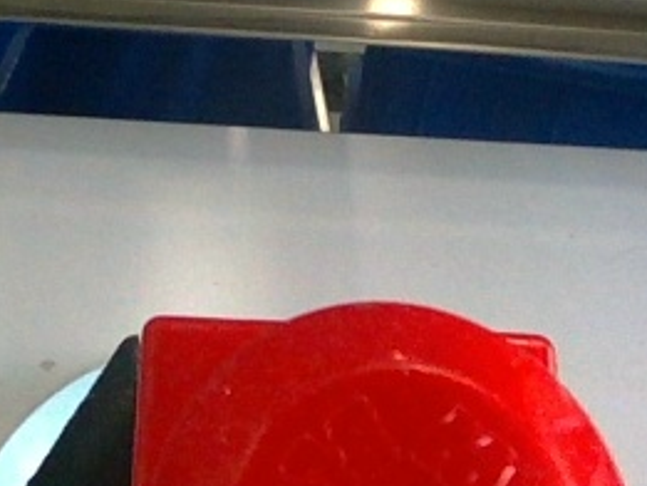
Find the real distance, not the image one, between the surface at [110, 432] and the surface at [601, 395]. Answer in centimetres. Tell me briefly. roughly 39.5 centimetres
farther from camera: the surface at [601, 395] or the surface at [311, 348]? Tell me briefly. Looks like the surface at [601, 395].
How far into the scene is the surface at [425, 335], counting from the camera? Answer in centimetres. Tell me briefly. Roughly 6.8 centimetres from the viewpoint.
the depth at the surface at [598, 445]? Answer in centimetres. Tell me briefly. I'd estimate 7.2 centimetres.
